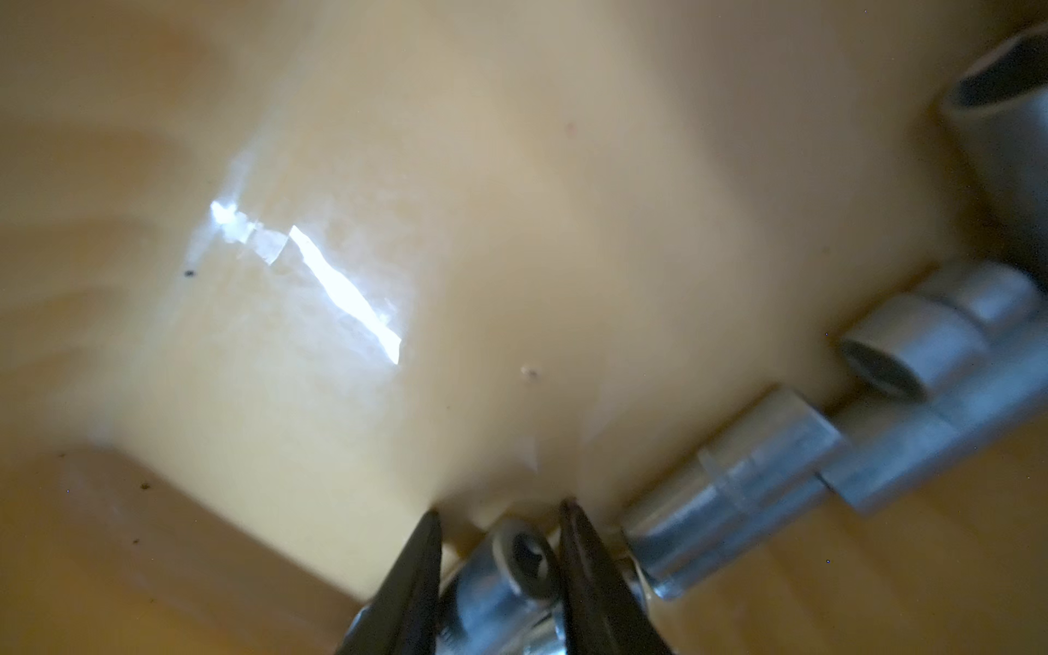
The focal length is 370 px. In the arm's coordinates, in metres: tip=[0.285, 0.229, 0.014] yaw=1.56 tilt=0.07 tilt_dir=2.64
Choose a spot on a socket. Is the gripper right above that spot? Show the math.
Socket: pixel (513, 572)
Where the gripper would land: (511, 532)
Error right in the picture ≈ 0.000 m
Error up in the picture ≈ 0.009 m (measured parallel to the ground, though from here the point appears below the landing spot)
Picture right, in the arm's axes = (cos(yaw), sin(yaw)) = (cos(1.56), sin(1.56)) = (0.011, 1.000)
Picture up, in the arm's axes = (-sin(yaw), cos(yaw)) = (-1.000, 0.011)
Move = error right × picture right + error up × picture up = 0.000 × (0.011, 1.000) + 0.009 × (-1.000, 0.011) = (-0.009, 0.000) m
Target = tip + move = (0.285, 0.229) + (-0.009, 0.000) = (0.276, 0.229) m
Length of the move = √((-0.009)² + 0.000²) = 0.009 m
Lined up (within 0.02 m)? 0.009 < 0.02, so yes
